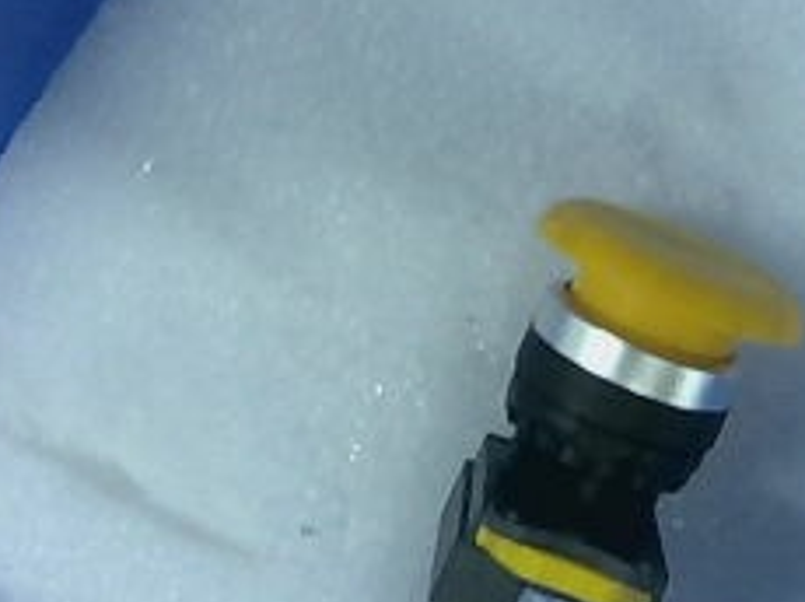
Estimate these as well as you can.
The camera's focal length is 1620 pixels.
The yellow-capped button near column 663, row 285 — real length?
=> 3.5 cm.
